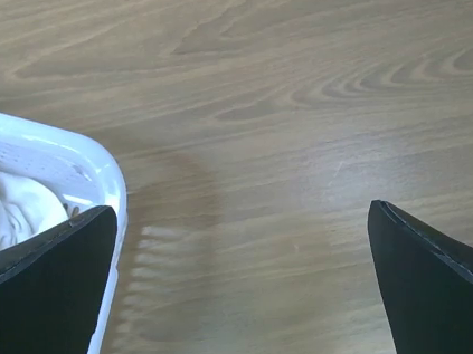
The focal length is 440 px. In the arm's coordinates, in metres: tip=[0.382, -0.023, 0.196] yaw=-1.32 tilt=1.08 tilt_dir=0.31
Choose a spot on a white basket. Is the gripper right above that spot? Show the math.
White basket: pixel (68, 162)
Spot straight below the gripper: (279, 232)
Offset right in the image ≈ -0.111 m
Offset up in the image ≈ 0.037 m
Image right, in the arm's axes = (cos(yaw), sin(yaw)) = (cos(-1.32), sin(-1.32)) = (0.248, -0.969)
Image up, in the arm's axes = (-sin(yaw), cos(yaw)) = (0.969, 0.248)
Move = offset right × image right + offset up × image up = -0.111 × (0.248, -0.969) + 0.037 × (0.969, 0.248) = (0.008, 0.117) m
Target = tip + move = (0.382, -0.023) + (0.008, 0.117) = (0.390, 0.094) m
Distance to move = √(0.008² + 0.117²) = 0.117 m
Lined up (within 0.02 m)? 0.117 ≥ 0.02, so no
